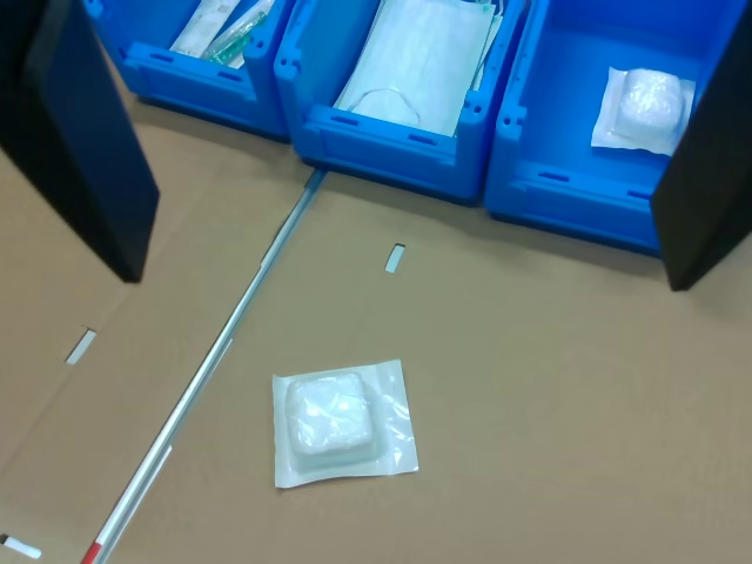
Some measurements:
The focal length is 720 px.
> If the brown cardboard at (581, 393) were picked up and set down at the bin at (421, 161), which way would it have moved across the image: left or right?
Left
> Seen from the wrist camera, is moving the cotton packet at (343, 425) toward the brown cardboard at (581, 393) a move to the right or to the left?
Right
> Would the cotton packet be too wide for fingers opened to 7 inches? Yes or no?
No
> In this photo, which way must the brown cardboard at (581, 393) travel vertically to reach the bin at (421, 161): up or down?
Up
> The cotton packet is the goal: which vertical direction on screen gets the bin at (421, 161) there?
Down
